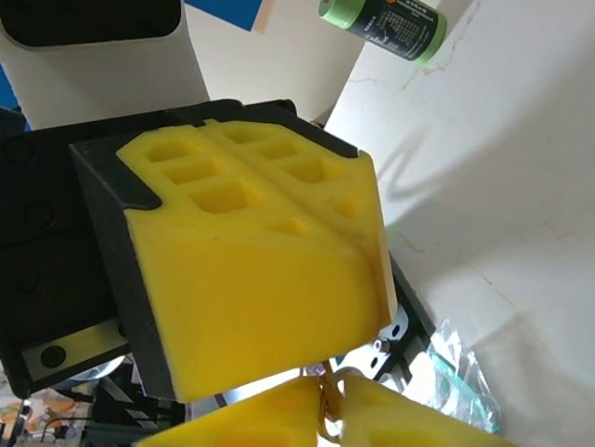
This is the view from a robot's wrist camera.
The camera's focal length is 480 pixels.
Operator: Estimate the camera's range to the surface at 139,152. Answer in a sentence.
Robot: The camera sees the surface at 139,152 at a depth of 10.0 centimeters.
Operator: What distance is the key at 328,406 from the camera at? Answer in a sentence.
Robot: In camera coordinates, the key at 328,406 has a depth of 8.1 centimeters.
Operator: What's the depth of the surface at 153,356 in this frame? Answer in a sentence.
Robot: Looking through the camera, the surface at 153,356 is about 8.8 centimeters away.
Operator: Which of the surface at 240,91 and the surface at 304,185 is at the greater distance from the camera? Answer in a sentence.
Robot: Comparing the surface at 240,91 with the surface at 304,185, the object at greater depth is the surface at 240,91.
Operator: Is the surface at 365,117 farther from the camera than the surface at 552,139, or is it the other way around? Answer in a sentence.
Robot: As for the surface at 365,117 and the surface at 552,139, the farther away is the surface at 365,117.
